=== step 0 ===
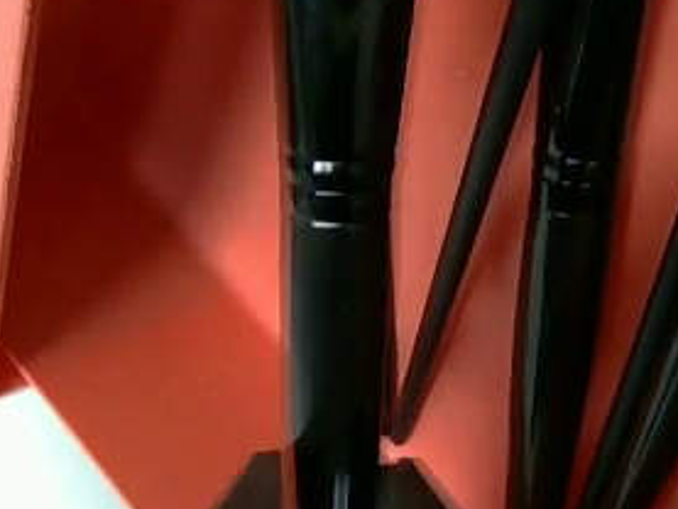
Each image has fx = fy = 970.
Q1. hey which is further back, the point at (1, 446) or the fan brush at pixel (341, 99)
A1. point at (1, 446)

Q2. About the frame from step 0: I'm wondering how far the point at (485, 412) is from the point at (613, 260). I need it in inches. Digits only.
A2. 1.9

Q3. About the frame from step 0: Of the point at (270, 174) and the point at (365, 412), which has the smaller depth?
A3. point at (365, 412)

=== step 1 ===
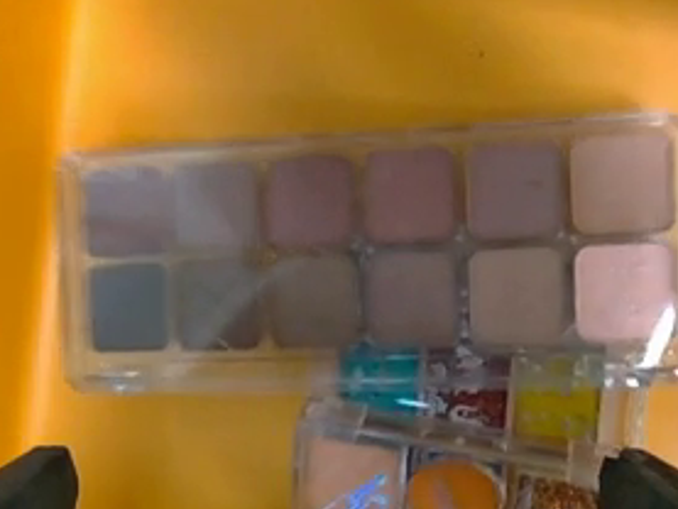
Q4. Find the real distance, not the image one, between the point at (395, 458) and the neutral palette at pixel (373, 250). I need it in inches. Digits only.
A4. 1.6

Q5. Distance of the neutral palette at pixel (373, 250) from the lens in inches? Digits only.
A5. 7.6

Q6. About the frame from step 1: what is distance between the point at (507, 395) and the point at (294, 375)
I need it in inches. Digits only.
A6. 1.7

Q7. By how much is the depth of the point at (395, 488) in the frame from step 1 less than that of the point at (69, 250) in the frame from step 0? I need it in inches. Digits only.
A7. 1.3

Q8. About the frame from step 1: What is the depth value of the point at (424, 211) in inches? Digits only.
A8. 7.5

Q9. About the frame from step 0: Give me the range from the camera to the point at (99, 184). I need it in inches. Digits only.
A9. 9.3

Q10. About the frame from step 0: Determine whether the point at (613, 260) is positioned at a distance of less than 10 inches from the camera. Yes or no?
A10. yes

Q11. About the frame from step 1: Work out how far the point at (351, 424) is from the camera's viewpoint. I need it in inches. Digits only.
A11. 7.6

